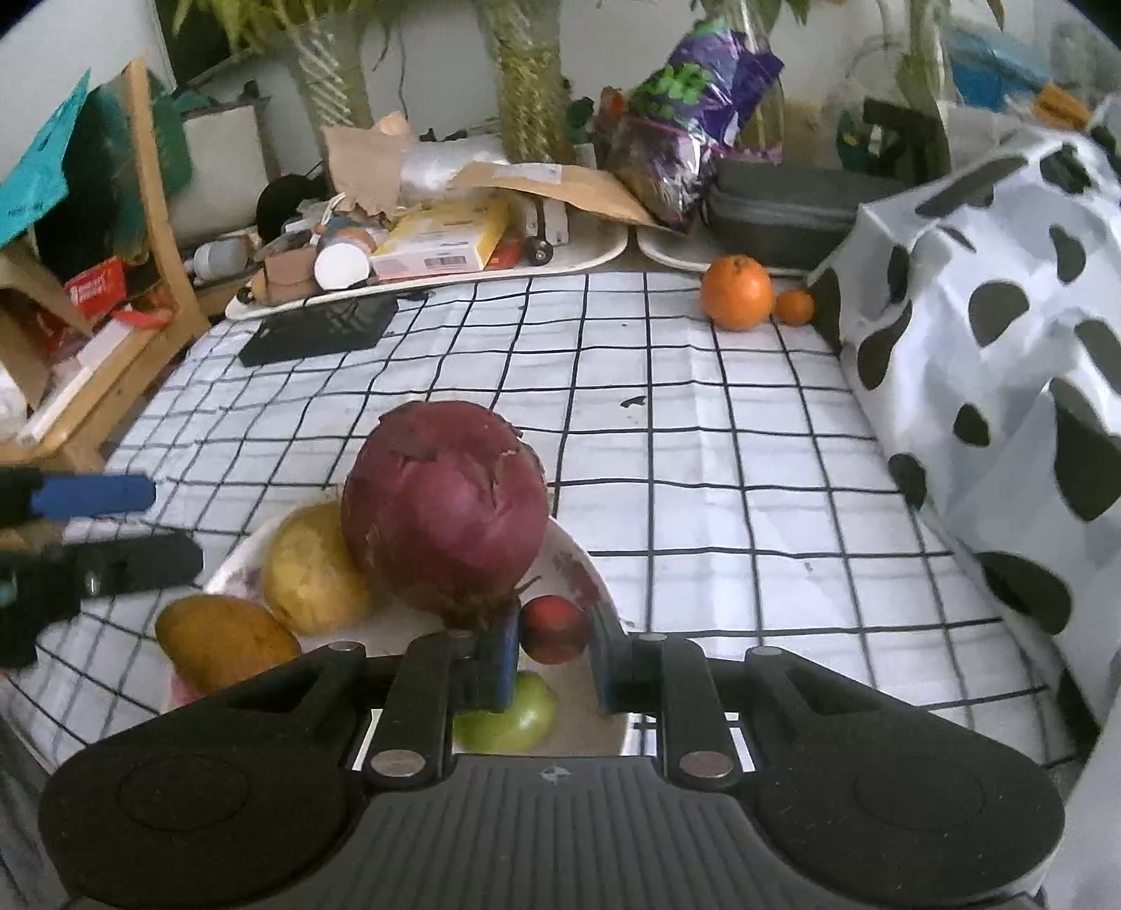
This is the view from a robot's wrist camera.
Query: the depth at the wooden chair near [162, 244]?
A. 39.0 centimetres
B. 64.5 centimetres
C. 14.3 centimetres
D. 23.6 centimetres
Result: B
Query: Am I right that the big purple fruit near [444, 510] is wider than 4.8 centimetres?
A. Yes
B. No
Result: A
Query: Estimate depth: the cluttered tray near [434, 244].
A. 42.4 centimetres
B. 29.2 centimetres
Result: A
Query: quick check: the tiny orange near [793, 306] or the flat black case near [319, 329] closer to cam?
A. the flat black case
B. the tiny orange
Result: B
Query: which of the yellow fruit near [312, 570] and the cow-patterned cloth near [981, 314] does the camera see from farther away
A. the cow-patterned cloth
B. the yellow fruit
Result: A
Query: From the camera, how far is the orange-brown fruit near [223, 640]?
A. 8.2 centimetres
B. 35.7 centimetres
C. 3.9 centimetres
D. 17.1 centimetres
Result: D
